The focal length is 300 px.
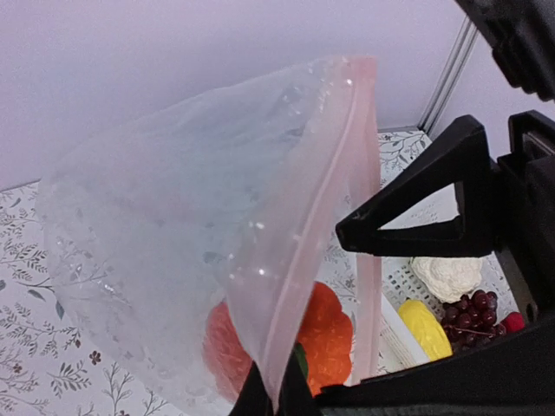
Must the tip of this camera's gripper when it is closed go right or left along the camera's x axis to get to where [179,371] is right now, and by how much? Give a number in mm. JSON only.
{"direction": "left", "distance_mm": 108}

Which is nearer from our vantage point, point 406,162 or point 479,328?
point 479,328

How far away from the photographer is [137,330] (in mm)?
307

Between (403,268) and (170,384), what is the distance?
34.9 cm

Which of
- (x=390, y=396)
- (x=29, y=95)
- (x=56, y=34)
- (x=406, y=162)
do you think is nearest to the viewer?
(x=390, y=396)

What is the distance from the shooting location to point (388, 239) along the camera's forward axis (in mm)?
123

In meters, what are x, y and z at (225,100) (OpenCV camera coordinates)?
(-0.083, -0.175, 0.470)

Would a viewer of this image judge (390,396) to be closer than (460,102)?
Yes

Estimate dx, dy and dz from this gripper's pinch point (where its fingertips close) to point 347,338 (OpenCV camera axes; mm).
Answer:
(35, 14, 39)

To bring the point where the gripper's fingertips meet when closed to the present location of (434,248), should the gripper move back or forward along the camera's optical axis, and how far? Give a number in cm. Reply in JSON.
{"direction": "forward", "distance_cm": 2.8}

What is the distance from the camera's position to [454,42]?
0.501m

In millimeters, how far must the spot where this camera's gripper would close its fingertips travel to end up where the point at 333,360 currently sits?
48

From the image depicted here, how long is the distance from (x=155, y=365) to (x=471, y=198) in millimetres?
340

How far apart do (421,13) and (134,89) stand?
52.1cm

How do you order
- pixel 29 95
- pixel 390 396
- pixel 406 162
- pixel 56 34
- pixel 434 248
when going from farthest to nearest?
pixel 406 162
pixel 29 95
pixel 56 34
pixel 434 248
pixel 390 396

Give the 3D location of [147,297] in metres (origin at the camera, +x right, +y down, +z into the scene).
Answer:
(-0.157, 0.116, 0.332)

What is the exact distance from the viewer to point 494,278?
39.1cm

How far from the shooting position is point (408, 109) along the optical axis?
0.626 metres

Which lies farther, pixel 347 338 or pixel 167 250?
pixel 167 250

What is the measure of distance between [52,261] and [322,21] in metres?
0.547

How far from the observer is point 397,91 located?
57.0 centimetres

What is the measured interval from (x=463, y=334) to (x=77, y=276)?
0.517 metres

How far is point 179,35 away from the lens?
1.165ft

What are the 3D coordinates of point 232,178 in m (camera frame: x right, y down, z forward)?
(-0.064, -0.040, 0.445)

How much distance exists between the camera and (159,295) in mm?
338

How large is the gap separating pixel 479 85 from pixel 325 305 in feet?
2.101

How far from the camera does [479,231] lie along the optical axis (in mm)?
113
